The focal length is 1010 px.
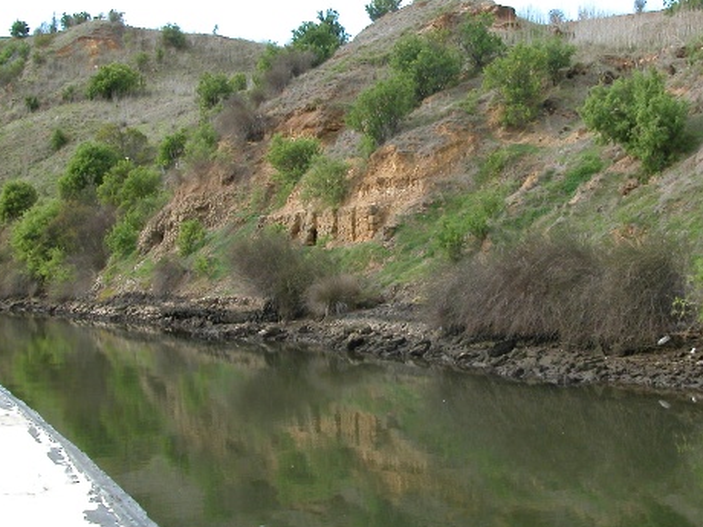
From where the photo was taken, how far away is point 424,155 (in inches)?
1546

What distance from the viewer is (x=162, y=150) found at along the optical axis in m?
58.0

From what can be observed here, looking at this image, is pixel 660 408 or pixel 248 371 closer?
pixel 660 408

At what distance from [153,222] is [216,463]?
34913 millimetres

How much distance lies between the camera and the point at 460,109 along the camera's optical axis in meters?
41.3

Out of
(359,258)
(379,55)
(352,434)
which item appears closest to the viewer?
(352,434)

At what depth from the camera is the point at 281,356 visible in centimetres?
3056

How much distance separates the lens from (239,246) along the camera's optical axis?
37.2 metres

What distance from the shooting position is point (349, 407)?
2166 cm

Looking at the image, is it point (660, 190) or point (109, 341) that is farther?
point (109, 341)

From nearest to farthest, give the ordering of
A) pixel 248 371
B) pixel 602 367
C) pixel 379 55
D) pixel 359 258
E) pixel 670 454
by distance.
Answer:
pixel 670 454 → pixel 602 367 → pixel 248 371 → pixel 359 258 → pixel 379 55

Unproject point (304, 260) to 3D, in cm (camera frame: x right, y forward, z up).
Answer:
(-163, 3593, 12)

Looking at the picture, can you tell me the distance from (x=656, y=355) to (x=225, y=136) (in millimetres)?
32957

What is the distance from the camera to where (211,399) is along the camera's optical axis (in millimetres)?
23644

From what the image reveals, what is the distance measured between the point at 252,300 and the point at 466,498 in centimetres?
2491

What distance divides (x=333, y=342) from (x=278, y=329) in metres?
3.90

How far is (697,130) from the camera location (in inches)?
1189

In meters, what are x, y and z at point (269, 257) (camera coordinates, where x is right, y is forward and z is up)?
(-2.84, 35.66, 0.22)

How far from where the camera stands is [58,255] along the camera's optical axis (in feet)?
178

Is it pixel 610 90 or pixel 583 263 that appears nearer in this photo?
pixel 583 263

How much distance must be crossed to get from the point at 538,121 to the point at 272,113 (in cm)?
1583

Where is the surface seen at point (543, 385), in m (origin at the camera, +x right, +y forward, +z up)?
(4.25, 22.31, -2.71)

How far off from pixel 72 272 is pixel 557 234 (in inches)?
1296
